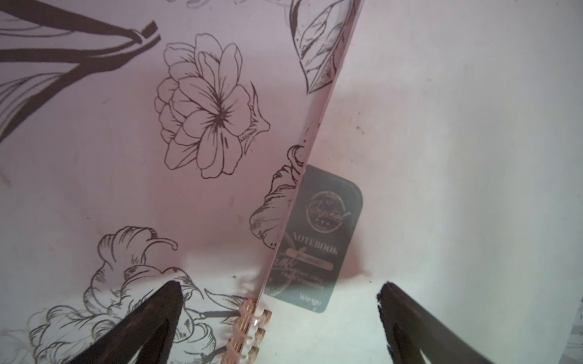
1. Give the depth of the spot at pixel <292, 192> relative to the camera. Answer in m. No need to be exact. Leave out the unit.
0.11
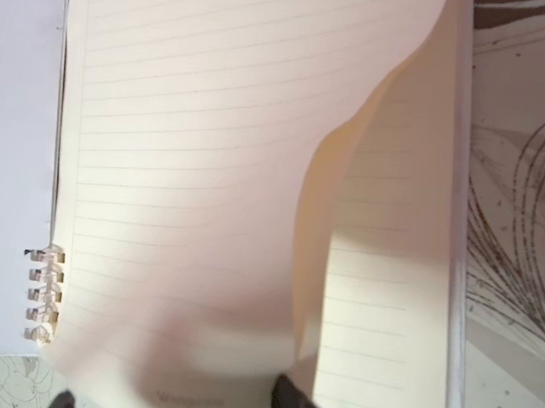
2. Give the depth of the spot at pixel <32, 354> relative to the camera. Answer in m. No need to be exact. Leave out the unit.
0.22
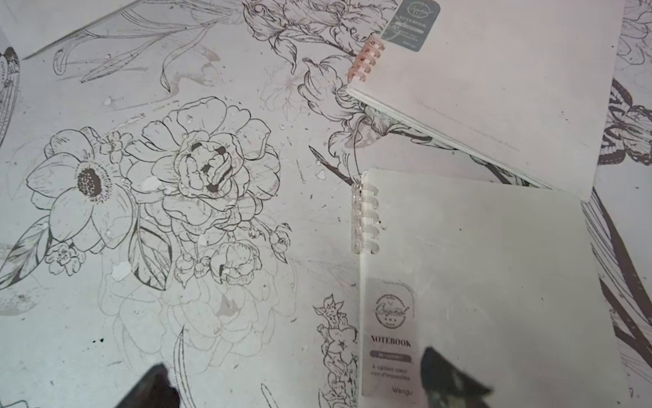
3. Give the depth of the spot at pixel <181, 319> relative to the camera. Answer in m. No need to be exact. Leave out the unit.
0.22
